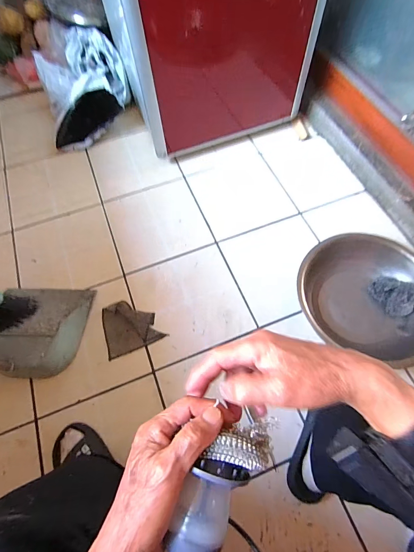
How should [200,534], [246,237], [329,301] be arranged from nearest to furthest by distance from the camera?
[200,534] → [329,301] → [246,237]

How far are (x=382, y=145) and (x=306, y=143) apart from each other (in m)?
0.249

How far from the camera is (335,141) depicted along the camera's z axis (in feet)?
3.554

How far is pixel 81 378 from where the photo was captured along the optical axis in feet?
2.569

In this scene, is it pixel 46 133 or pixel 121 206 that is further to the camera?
pixel 46 133

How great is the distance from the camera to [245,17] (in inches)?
46.54

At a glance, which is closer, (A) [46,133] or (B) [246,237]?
(B) [246,237]

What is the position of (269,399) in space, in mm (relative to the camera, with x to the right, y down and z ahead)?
(50, 99, 241)

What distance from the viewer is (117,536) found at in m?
0.219

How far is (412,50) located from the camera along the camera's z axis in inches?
40.09

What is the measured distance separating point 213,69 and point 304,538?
157.4 centimetres

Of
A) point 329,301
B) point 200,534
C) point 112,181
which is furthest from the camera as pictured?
point 112,181

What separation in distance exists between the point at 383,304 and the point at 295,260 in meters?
0.261

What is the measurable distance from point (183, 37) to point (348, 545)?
1.856 m

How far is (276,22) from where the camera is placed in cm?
113.9

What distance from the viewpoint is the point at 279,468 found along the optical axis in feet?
2.215

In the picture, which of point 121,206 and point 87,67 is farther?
point 87,67

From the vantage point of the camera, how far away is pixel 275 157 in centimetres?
107.8

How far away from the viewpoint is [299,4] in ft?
3.475

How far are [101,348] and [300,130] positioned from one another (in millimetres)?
1021

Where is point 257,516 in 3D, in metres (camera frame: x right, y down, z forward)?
(0.108, 0.515, 0.643)

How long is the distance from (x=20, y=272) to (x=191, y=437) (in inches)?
34.64

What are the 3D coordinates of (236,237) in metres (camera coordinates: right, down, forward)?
(0.092, -0.123, 0.957)
